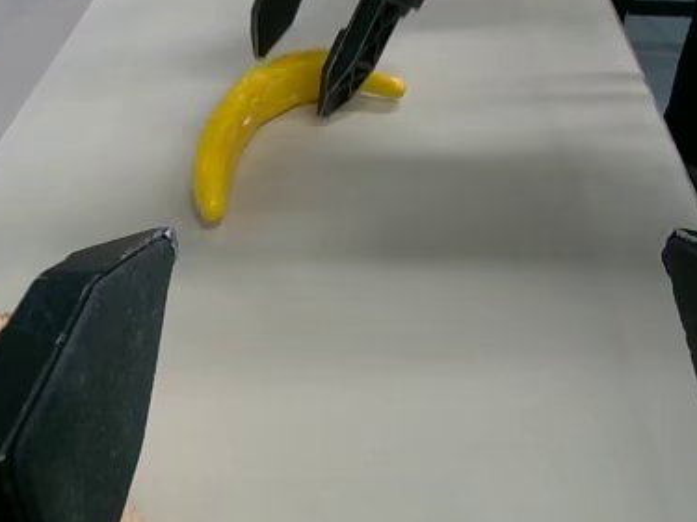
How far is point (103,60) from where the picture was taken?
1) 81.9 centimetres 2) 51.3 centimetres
2
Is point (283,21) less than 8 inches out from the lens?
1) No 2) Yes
1
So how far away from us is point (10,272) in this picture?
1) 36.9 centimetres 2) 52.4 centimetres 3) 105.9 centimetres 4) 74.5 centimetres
1
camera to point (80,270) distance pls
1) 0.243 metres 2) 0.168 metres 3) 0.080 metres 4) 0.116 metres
3
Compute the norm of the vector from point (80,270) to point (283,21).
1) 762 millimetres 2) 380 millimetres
2
